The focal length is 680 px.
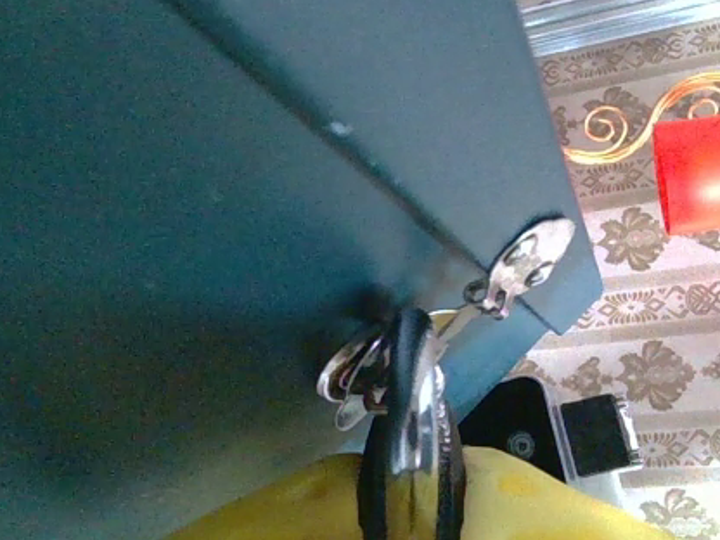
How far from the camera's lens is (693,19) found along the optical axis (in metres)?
0.705

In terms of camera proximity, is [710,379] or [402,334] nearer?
[402,334]

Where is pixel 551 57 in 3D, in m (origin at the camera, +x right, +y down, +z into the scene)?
(0.223, -0.247, 0.763)

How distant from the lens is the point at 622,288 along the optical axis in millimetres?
680

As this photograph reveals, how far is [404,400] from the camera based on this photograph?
71 millimetres

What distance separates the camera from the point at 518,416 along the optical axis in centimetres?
20.6

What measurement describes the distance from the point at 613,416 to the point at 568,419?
0.045ft

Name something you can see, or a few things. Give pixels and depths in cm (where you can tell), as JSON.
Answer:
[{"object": "silvery shackle", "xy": [355, 376]}, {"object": "padlock", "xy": [409, 437], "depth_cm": 7.0}, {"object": "latch", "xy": [525, 263]}, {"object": "blue tin box", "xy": [156, 177]}]

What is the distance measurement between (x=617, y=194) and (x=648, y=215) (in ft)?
0.129

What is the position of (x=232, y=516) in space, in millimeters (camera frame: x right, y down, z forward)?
(-14, 27, 76)

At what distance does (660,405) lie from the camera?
644 mm

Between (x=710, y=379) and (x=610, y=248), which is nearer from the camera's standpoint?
(x=710, y=379)

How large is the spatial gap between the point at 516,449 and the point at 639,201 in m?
0.562

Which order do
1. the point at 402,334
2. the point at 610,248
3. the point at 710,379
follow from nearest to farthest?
the point at 402,334, the point at 710,379, the point at 610,248

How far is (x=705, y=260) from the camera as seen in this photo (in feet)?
2.148

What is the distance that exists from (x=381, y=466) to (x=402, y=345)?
16 millimetres

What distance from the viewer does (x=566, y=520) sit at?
0.235ft

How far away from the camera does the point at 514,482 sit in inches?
3.18
